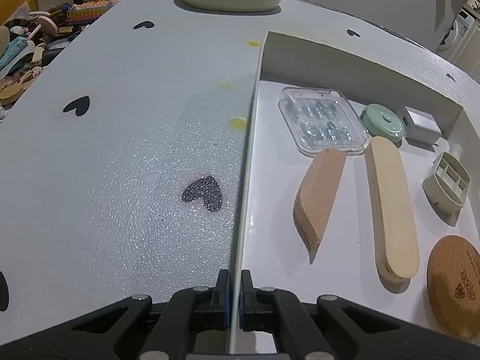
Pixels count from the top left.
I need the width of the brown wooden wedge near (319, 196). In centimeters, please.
2.7 cm

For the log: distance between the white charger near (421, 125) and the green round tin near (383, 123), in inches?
2.1 in

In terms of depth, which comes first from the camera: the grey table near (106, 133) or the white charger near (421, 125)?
the grey table

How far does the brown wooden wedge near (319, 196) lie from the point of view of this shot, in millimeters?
187 mm

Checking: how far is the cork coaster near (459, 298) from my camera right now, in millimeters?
170 mm

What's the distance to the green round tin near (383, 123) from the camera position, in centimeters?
24.5 cm

